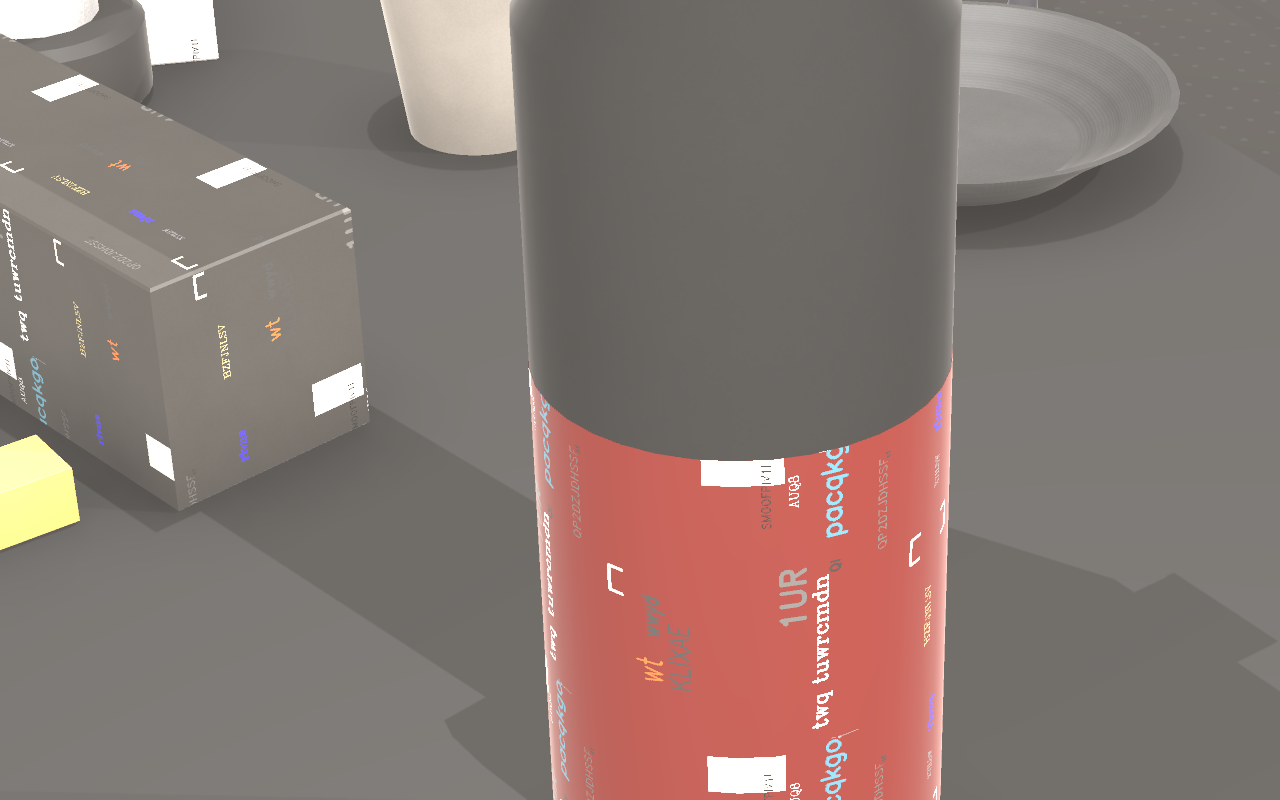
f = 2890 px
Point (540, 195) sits 560 mm from the camera.
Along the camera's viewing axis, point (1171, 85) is 1023 mm out.
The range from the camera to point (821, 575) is 580 mm.
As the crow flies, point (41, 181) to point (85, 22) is 219 mm.
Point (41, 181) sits 868 mm from the camera.
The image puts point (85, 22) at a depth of 1072 mm.
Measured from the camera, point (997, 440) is 865 mm away.
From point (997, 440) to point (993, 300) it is 88 mm.
